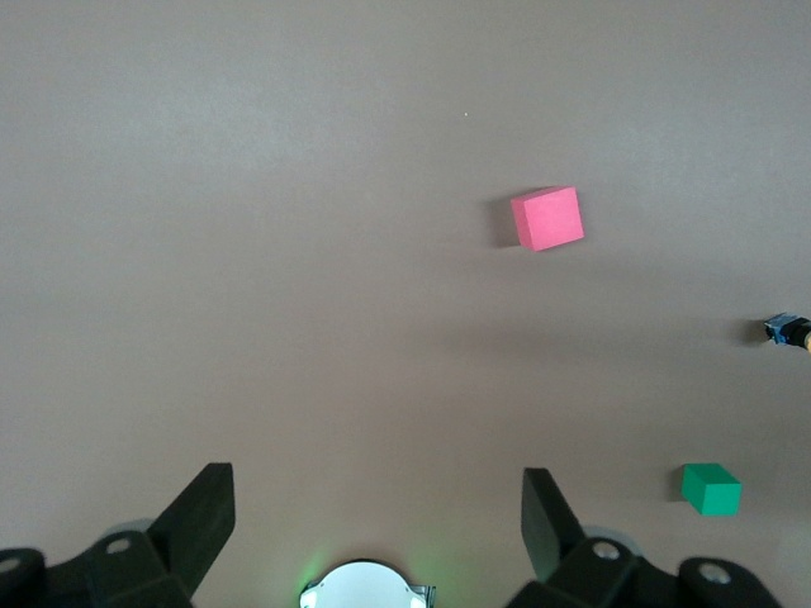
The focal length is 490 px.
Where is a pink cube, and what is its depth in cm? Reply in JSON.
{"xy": [548, 214], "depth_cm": 54.9}
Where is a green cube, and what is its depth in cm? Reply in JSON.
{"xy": [711, 488], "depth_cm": 65.3}
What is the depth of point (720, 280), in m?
0.637
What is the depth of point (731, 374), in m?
0.671
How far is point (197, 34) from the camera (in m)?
0.547
